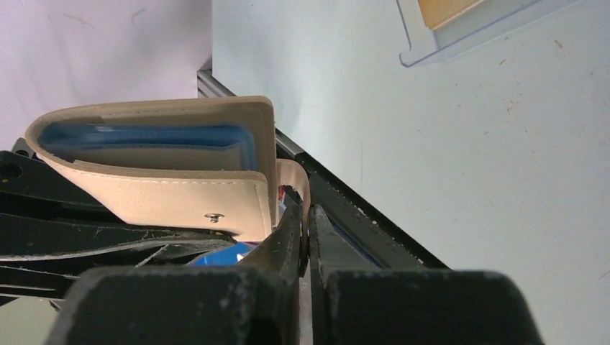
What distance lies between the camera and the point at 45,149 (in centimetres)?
10.1

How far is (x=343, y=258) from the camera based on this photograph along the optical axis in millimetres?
82

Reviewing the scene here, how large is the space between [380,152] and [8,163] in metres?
0.335

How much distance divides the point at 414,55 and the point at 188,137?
0.278 meters

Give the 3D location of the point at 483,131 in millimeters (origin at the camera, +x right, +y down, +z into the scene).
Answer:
(164, -40, 286)

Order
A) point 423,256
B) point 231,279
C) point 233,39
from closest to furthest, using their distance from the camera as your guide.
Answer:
point 231,279, point 423,256, point 233,39

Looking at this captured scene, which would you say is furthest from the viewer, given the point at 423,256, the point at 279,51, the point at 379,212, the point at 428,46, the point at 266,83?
the point at 266,83

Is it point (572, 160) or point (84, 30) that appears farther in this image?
point (84, 30)

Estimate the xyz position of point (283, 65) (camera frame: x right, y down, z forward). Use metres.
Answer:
(-0.037, -0.169, 0.478)

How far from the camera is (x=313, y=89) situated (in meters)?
0.444

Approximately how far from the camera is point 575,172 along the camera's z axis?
0.796ft

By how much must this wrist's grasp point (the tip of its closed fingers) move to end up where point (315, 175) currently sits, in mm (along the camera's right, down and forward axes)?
(13, -15, 341)

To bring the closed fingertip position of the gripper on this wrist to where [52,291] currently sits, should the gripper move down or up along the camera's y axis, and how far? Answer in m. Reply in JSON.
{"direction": "down", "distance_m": 0.046}

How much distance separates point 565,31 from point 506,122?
76mm

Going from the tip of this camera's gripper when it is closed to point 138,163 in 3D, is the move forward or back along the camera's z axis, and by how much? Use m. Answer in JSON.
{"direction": "back", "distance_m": 0.039}

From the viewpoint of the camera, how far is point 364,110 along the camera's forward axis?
38.5cm

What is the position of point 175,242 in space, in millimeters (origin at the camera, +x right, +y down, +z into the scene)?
(-71, 37, 165)

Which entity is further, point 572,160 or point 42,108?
point 42,108

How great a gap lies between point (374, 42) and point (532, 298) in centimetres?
30.8

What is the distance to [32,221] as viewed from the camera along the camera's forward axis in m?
0.149

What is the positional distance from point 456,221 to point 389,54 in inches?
7.66

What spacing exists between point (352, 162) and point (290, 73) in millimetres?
168

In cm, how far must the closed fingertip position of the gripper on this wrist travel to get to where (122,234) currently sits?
9.7

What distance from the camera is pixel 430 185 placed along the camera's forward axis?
34.5 cm

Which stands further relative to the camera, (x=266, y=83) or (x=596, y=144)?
(x=266, y=83)

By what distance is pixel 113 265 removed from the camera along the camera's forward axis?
0.174 metres

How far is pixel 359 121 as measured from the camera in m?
0.397
